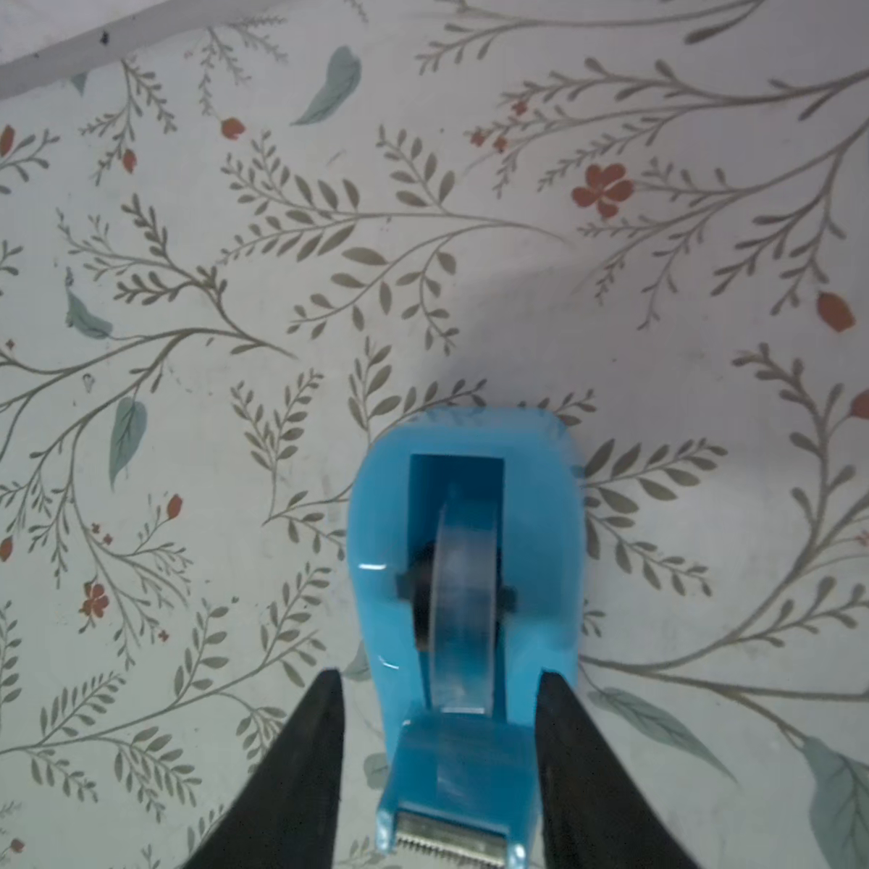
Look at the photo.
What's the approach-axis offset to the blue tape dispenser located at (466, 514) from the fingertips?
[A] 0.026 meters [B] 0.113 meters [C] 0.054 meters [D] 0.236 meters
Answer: A
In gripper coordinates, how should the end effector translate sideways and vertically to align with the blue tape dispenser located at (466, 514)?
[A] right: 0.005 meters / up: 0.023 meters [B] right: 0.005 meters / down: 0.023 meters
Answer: A
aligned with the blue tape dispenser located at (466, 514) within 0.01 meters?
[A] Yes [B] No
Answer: B
